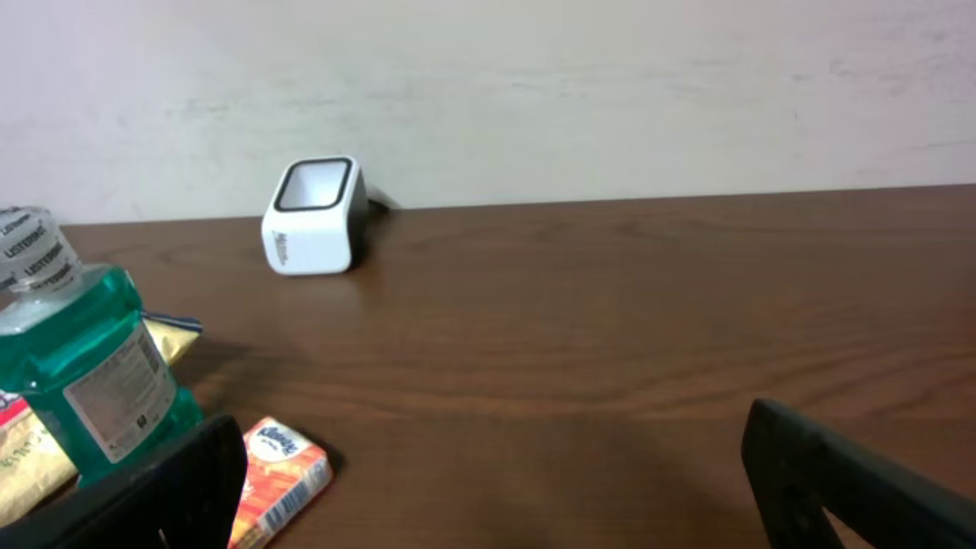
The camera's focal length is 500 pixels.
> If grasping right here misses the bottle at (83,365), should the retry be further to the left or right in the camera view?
Left.
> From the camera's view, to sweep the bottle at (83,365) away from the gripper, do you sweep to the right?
No.
